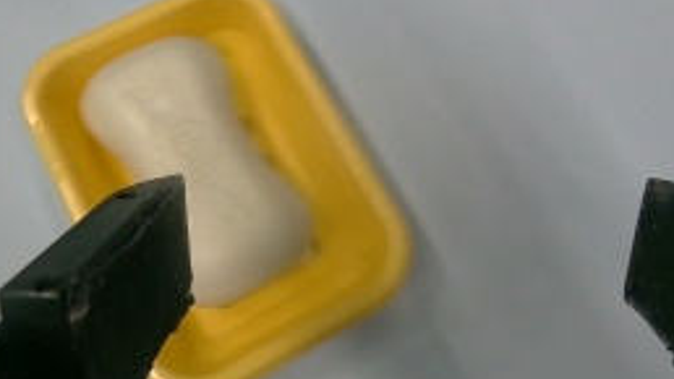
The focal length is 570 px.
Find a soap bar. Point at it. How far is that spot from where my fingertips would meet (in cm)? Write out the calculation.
Where the fingertips would meet: at (396, 215), depth: about 11.2 cm
Soap bar: at (163, 121), depth: about 18.2 cm
Forward = object depth - fingertip depth = 18.2 - 11.2 = 7.0 cm
Right of the fingertips: about -6.9 cm
Down from the fingertips: about -2.6 cm
Distance = sqrt(forward^2 + right^2 + down^2) = sqrt(7.0^2 + (-6.9)^2 + (-2.6)^2) = 10.2 cm
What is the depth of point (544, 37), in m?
0.249
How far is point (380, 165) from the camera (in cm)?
22.8
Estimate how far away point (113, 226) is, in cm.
7.5
